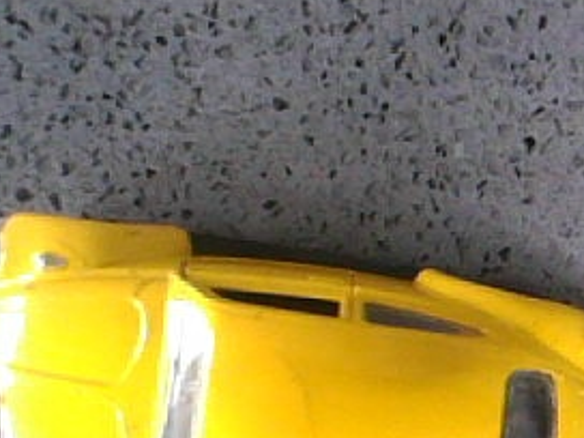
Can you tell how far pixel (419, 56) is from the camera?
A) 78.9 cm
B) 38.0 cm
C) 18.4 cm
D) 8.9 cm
C) 18.4 cm
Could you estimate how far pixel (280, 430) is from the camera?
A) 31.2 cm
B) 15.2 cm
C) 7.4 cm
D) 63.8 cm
B) 15.2 cm
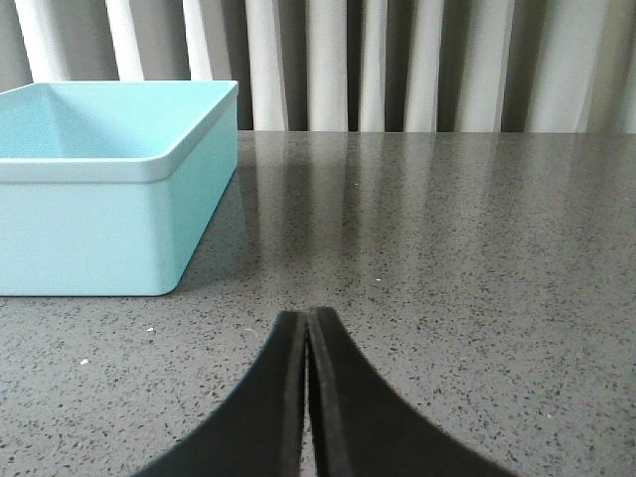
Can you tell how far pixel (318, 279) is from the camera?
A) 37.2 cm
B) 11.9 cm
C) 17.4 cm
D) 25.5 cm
A) 37.2 cm
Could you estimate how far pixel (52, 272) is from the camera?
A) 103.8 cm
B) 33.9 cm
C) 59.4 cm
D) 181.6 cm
B) 33.9 cm
